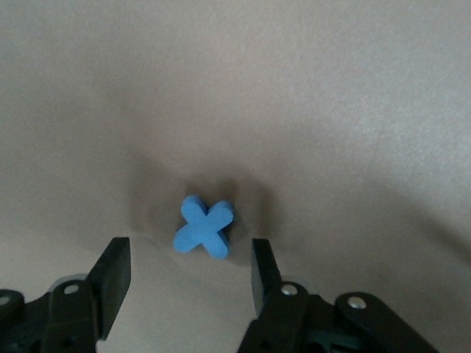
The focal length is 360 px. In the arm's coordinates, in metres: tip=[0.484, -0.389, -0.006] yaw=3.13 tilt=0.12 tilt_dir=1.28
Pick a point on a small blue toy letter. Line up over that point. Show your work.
Small blue toy letter: pixel (206, 224)
Where the gripper would land: (189, 268)
Gap right in the image ≈ 0.009 m
Gap up in the image ≈ 0.027 m
Image right, in the arm's axes = (cos(yaw), sin(yaw)) = (cos(3.13), sin(3.13)) = (-1.000, 0.012)
Image up, in the arm's axes = (-sin(yaw), cos(yaw)) = (-0.012, -1.000)
Move = gap right × image right + gap up × image up = 0.009 × (-1.000, 0.012) + 0.027 × (-0.012, -1.000) = (-0.009, -0.027) m
Target = tip + move = (0.484, -0.389) + (-0.009, -0.027) = (0.475, -0.416) m
Distance to move = √((-0.009)² + (-0.027)²) = 0.028 m
Lined up already (within 0.02 m)? 0.028 ≥ 0.02, so no
